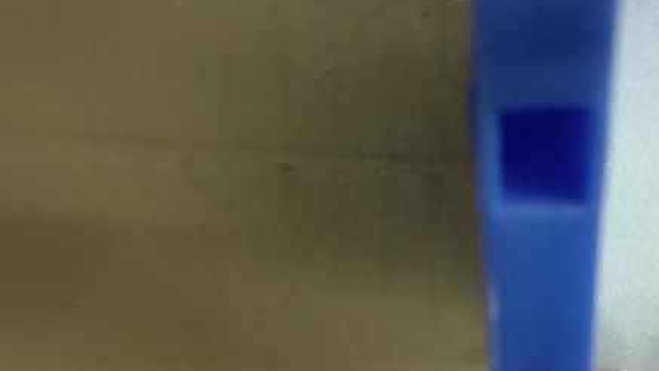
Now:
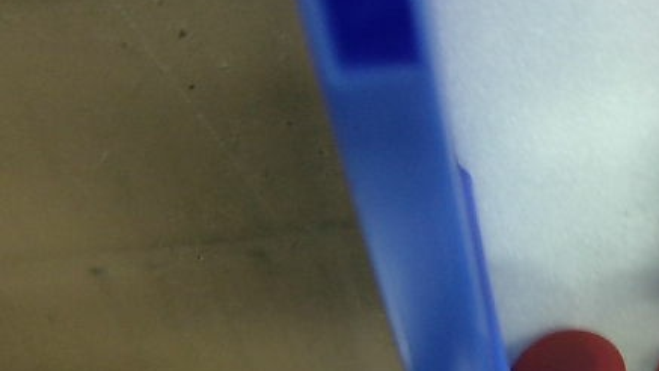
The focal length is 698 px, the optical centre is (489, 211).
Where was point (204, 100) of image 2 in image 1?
[432, 29]
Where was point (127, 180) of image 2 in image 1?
[342, 89]
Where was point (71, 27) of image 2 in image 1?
out of view
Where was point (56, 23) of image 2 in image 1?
out of view
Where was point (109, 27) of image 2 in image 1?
out of view
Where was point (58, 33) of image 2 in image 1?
out of view
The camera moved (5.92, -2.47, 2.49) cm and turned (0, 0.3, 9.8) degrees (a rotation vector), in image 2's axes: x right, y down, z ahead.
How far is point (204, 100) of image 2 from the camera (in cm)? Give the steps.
Same point in image 1: (432, 29)
Lens distortion: small
With the camera's turn undone = (432, 29) rotated by (0, -0.3, -9.8) degrees = (398, 42)
Parallax in x = 398 - 204 = 194 px
Pixels from centre = 398 - 489 = -91 px
Depth = (focal length · move right - pixels from centre · move ahead) / parallax = (698 · 5.92 - (-91) · 2.49) / 194 = (4132.16 - (-226.59)) / 194 = 4358.75 / 194 = 22.5 cm
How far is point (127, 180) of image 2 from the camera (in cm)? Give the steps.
Same point in image 1: (342, 89)
Lens distortion: small
With the camera's turn undone = (342, 89) rotated by (0, -0.3, -9.8) degrees = (320, 116)
Parallax in x = 320 - 127 = 193 px
Pixels from centre = 320 - 489 = -169 px
Depth = (focal length · move right - pixels from centre · move ahead) / parallax = (698 · 5.92 - (-169) · 2.49) / 193 = (4132.16 - (-420.81)) / 193 = 4552.97 / 193 = 23.6 cm
